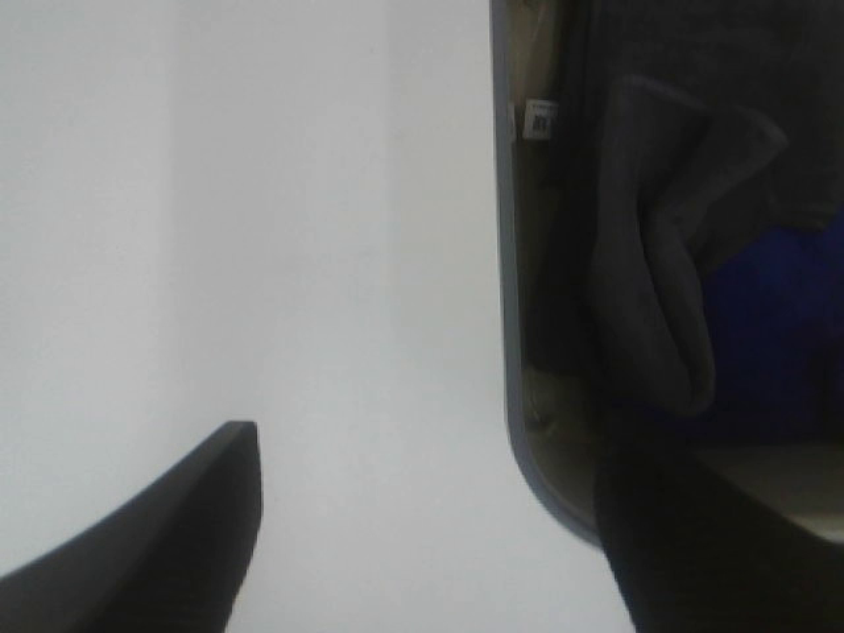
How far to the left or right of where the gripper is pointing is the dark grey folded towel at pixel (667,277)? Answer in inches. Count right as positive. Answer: 4.7
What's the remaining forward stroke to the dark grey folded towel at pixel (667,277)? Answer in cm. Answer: 18.9
